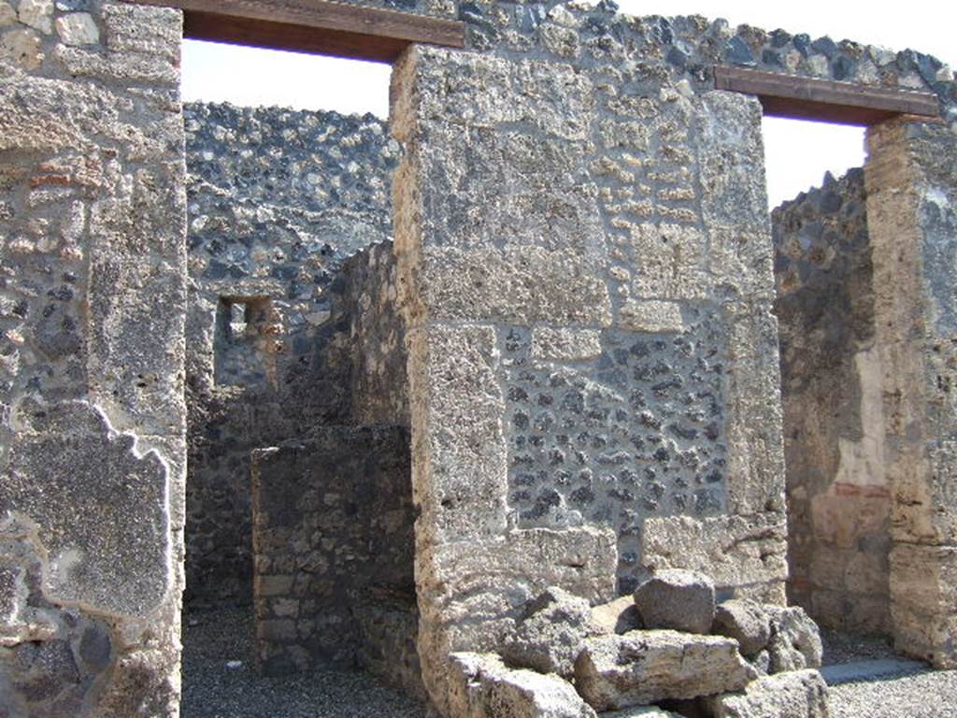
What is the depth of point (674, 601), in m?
4.500
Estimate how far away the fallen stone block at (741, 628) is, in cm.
457.4
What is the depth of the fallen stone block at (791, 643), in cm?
478.9
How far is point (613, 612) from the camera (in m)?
4.641
